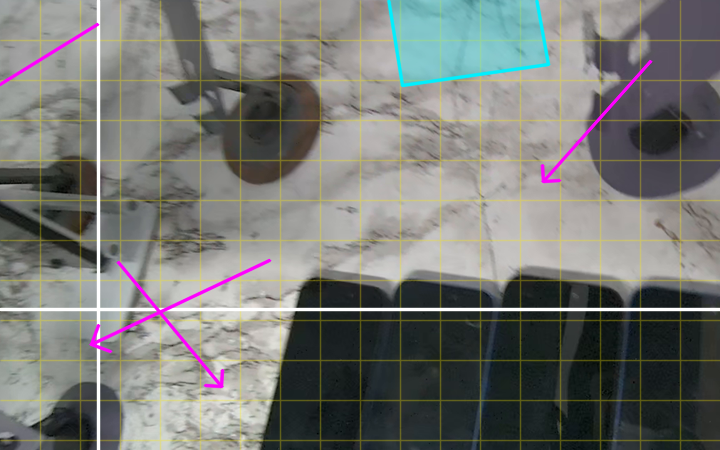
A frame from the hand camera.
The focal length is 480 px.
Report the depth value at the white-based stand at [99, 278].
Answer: about 0.449 m
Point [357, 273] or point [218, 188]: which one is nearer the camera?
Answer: point [357, 273]
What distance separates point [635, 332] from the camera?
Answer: about 0.240 m
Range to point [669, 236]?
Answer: about 0.254 m
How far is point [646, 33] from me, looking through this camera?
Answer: about 0.229 m
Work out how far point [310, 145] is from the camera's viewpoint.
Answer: about 0.397 m
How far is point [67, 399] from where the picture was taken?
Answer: about 0.433 m
